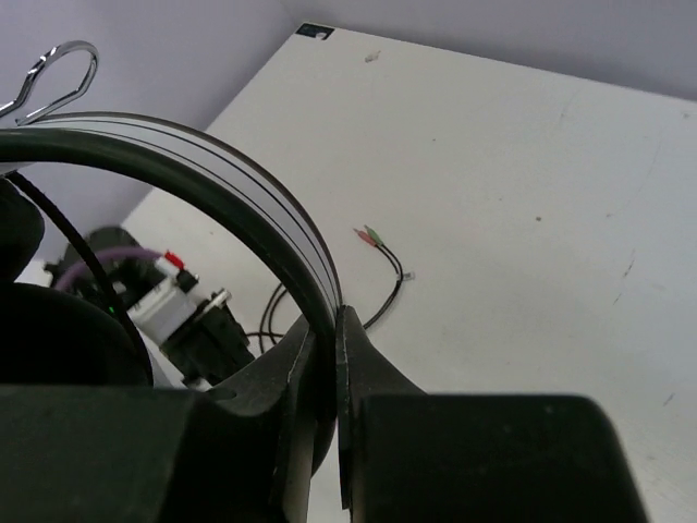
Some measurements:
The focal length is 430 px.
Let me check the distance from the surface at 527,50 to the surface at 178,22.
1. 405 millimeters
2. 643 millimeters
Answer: 2
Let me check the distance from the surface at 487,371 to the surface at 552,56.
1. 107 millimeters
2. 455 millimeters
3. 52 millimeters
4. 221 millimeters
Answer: 2
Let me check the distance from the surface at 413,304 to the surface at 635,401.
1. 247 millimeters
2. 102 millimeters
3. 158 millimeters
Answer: 1
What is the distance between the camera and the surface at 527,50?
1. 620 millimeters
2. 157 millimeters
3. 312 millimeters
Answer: 1
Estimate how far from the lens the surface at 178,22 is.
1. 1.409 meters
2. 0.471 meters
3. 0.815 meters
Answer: 3
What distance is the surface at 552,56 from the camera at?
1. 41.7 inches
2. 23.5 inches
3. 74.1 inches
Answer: 2
